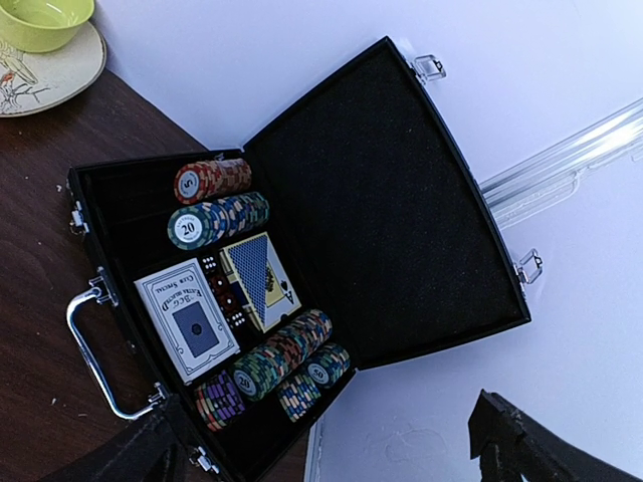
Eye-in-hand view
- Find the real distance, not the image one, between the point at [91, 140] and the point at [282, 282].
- about 24.7 cm
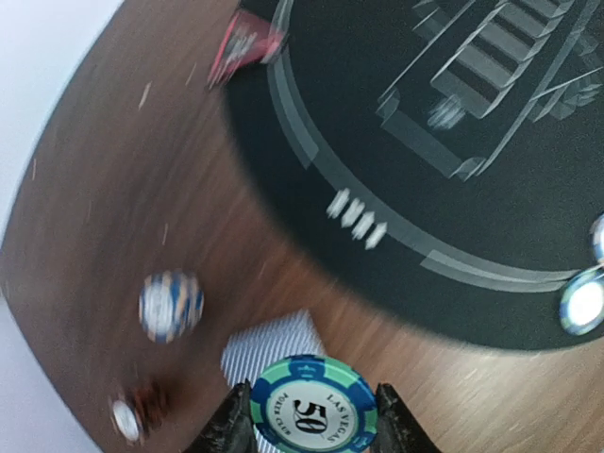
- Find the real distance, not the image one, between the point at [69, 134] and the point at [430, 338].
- about 42.3 cm
